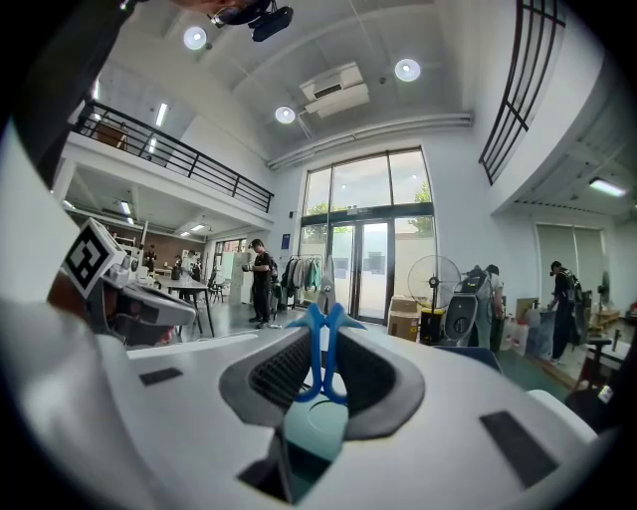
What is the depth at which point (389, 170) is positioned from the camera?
3785 millimetres

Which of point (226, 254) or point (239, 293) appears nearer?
point (239, 293)

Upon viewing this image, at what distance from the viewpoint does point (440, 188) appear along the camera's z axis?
9.386ft

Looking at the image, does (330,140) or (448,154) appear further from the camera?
(330,140)

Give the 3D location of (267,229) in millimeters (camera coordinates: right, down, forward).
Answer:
(-1979, -765, 4956)

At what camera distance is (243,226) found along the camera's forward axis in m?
5.45

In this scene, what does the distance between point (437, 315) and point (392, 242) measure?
75.08 inches

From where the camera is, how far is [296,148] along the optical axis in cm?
490.6

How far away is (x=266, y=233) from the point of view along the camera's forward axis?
5164mm

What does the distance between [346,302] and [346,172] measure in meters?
3.94

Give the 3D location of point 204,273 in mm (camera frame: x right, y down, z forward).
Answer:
(-5705, 1036, 5974)

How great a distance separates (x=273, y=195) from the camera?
5354mm

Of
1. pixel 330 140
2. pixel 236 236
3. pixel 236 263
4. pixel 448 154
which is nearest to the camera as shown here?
pixel 448 154

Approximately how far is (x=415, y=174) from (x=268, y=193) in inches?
191.36

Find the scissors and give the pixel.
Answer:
(316, 351)

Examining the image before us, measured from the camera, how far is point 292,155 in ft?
15.46

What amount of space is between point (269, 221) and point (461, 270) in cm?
554.8

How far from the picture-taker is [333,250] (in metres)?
4.21
